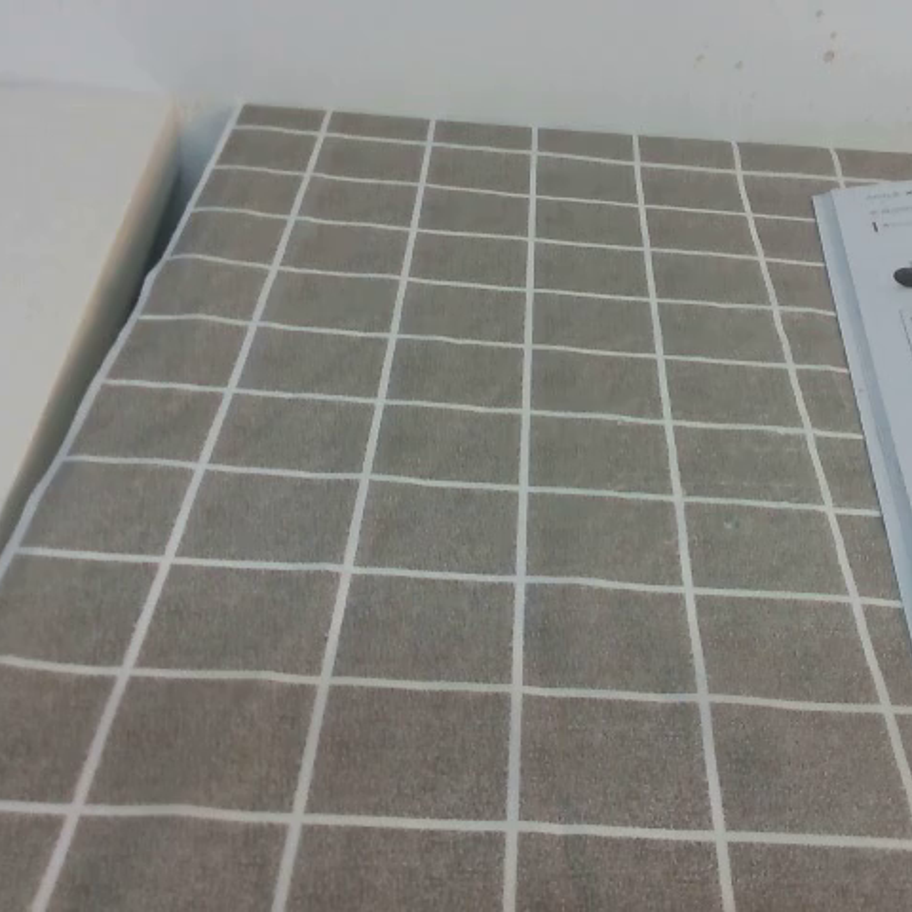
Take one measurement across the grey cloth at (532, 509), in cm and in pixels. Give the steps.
True size ~ 26.7 cm
Edge pixels: (37, 509), (876, 509)
Size in pixels = 876 - 37 = 839 px
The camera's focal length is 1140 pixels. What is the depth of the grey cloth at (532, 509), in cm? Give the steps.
Distance from the camera = focal length * true size / size in pixels = 1140 * 26.7 / 839 = 36.3 cm
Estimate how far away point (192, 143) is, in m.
0.576
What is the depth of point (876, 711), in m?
0.322
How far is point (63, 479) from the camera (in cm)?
35.9
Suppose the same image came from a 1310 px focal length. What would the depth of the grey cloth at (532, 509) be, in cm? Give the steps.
Distance from the camera = focal length * true size / size in pixels = 1310 * 26.7 / 839 = 41.7 cm
